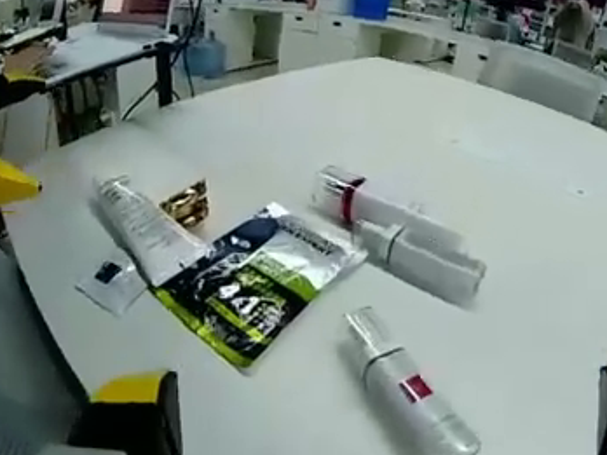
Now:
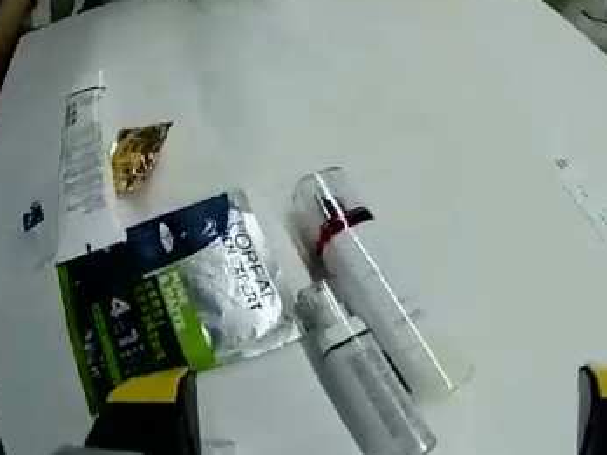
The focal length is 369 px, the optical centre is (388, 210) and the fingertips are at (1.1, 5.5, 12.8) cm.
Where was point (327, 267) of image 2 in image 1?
[357, 217]
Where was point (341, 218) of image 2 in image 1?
[351, 187]
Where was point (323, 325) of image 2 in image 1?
[375, 244]
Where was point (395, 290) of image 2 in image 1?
[404, 203]
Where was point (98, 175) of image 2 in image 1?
[165, 220]
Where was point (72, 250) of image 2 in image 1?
[167, 272]
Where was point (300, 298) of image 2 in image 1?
[352, 239]
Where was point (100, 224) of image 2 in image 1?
[183, 248]
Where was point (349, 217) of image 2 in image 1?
[354, 184]
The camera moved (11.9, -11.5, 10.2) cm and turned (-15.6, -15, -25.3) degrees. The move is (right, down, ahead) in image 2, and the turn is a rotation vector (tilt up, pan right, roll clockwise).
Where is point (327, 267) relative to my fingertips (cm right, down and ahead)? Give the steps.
In image 1: (357, 217)
Lens distortion: small
With the camera's turn undone = (357, 217) rotated by (15.6, 15, 25.3) degrees = (475, 124)
Shift in x = 475 - 327 = 148 px
Pixels from centre = 475 - 388 = 87 px
Depth = (focal length × move right - pixels from centre × move ahead) / shift = (369 × 11.9 - 87 × 10.2) / 148 = (4391.1 - 887.4) / 148 = 3503.7 / 148 = 23.7 cm
Right of the camera = (x - centre x) × depth / focal length = (327 - 388) × 23.7 / 369 = -3.9 cm
Down from the camera = (y - centre y) × depth / focal length = (267 - 210) × 23.7 / 369 = 3.7 cm
Offset = (right, down, depth) - fingertips = (-3.9, 3.7, 23.7) - (1.1, 5.5, 12.8) = (-5.0, -1.8, 10.9) cm
Between the fingers? no
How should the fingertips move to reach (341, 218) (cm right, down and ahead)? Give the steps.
In image 1: (351, 187)
Lens distortion: small
With the camera's turn undone = (351, 187) rotated by (15.6, 15, 25.3) degrees = (484, 91)
Shift in x = 484 - 341 = 143 px
Pixels from centre = 484 - 388 = 96 px
Depth = (focal length × move right - pixels from centre × move ahead) / shift = (369 × 11.9 - 96 × 10.2) / 143 = (4391.1 - 979.2) / 143 = 3411.9 / 143 = 23.9 cm
Right of the camera = (x - centre x) × depth / focal length = (341 - 388) × 23.9 / 369 = -3.0 cm
Down from the camera = (y - centre y) × depth / focal length = (218 - 210) × 23.9 / 369 = 0.5 cm
Offset = (right, down, depth) - fingertips = (-3.0, 0.5, 23.9) - (1.1, 5.5, 12.8) = (-4.1, -5.0, 11.1) cm
Between the fingers? no
